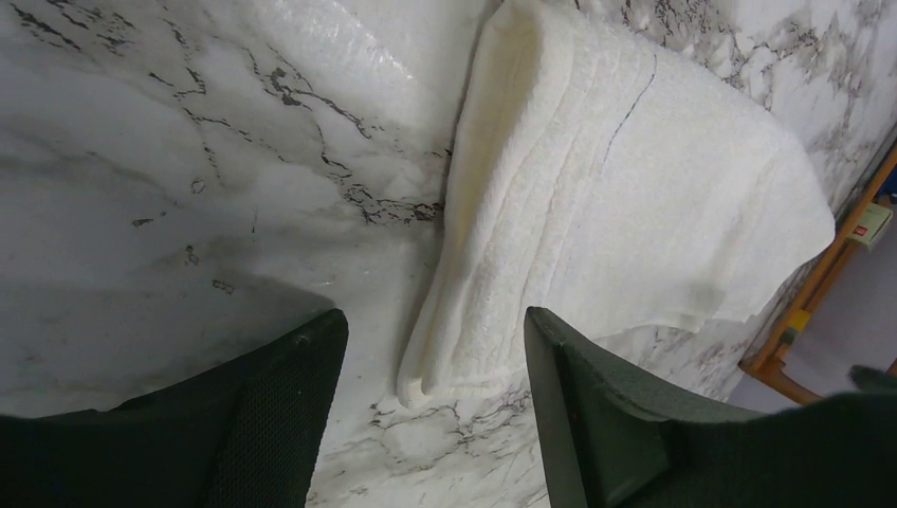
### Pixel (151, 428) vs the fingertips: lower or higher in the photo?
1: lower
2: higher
1: lower

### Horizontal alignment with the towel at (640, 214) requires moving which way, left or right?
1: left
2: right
2: right

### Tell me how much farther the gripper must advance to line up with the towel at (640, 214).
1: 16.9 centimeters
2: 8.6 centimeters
2: 8.6 centimeters

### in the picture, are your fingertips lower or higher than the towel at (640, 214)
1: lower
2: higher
1: lower

